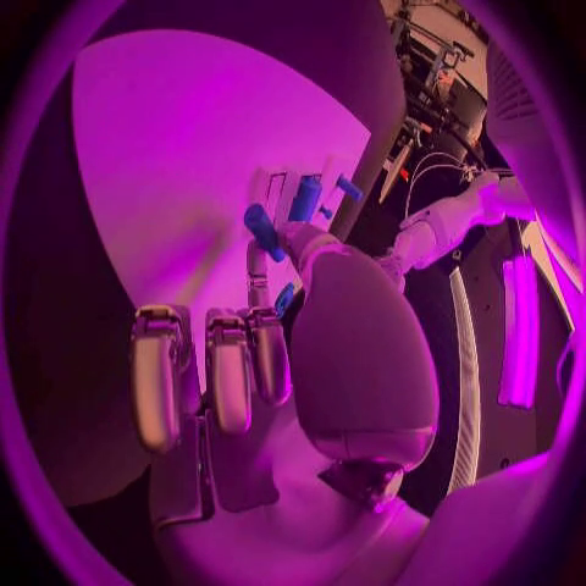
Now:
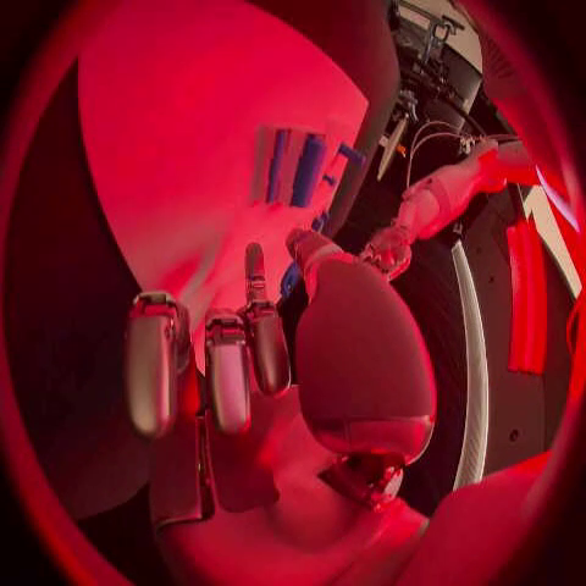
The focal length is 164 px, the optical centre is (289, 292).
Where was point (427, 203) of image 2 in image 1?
[424, 234]
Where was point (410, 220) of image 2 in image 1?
[406, 250]
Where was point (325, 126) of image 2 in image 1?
[322, 164]
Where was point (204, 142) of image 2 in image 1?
[202, 188]
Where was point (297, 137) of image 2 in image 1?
[292, 179]
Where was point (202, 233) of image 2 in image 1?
[198, 266]
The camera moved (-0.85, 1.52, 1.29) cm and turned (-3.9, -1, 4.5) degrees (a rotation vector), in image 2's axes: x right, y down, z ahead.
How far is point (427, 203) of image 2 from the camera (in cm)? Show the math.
Same point in image 1: (424, 234)
Lens distortion: too large to triangulate
Depth ≈ 28.0 cm
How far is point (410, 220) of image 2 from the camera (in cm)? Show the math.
Same point in image 1: (406, 250)
Lens distortion: too large to triangulate
Depth ≈ 30.9 cm
